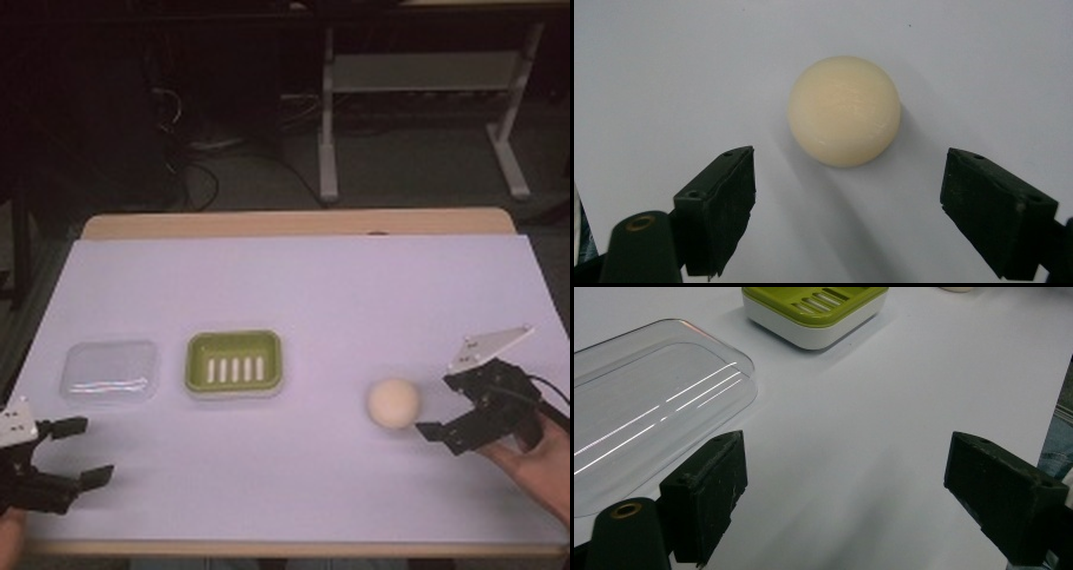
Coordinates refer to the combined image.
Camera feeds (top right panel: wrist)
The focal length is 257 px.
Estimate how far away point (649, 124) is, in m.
0.182
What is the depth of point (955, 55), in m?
0.196
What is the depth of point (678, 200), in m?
0.063
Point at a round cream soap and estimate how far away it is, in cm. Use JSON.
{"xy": [844, 109], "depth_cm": 14.3}
